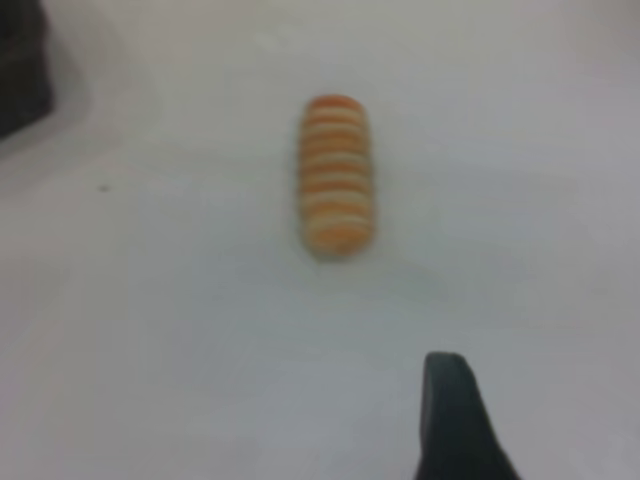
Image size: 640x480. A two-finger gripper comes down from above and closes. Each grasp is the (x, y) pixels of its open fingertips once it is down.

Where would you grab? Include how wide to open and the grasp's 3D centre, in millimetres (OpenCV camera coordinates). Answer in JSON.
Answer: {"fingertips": [[286, 181], [384, 180]], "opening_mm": 83, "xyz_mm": [18, -54, 513]}

